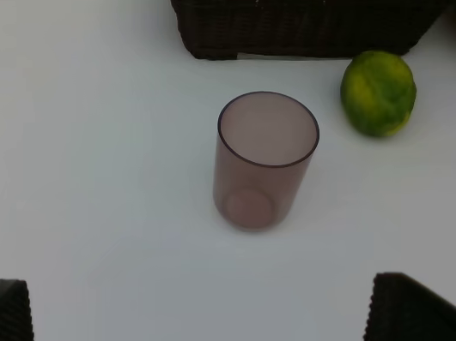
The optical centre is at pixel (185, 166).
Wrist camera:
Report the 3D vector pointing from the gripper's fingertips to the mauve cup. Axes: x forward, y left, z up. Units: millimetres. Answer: (246, -56, 49)
